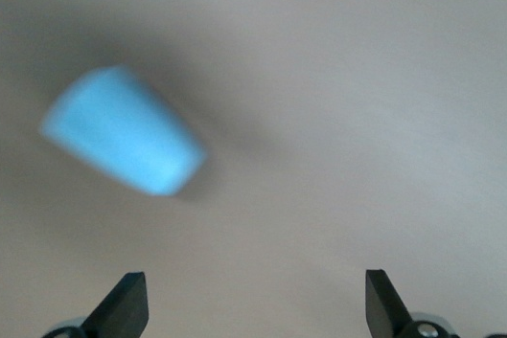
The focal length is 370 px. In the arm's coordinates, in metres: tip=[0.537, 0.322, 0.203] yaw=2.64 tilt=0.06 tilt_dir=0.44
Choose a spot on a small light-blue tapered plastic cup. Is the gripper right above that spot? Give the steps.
Small light-blue tapered plastic cup: at (109, 120)
Where the gripper would land: (275, 167)
Offset right in the image ≈ -0.125 m
Offset up in the image ≈ 0.056 m
Image right, in the arm's axes = (cos(yaw), sin(yaw)) = (cos(2.64), sin(2.64)) = (-0.877, 0.481)
Image up, in the arm's axes = (-sin(yaw), cos(yaw)) = (-0.481, -0.877)
Move = offset right · image right + offset up · image up = -0.125 · (-0.877, 0.481) + 0.056 · (-0.481, -0.877) = (0.083, -0.109) m
New position = tip + move = (0.537, 0.322) + (0.083, -0.109) = (0.620, 0.213) m
Length of the move = √(0.083² + (-0.109)²) = 0.137 m
Lined up (within 0.02 m)? 0.137 ≥ 0.02, so no
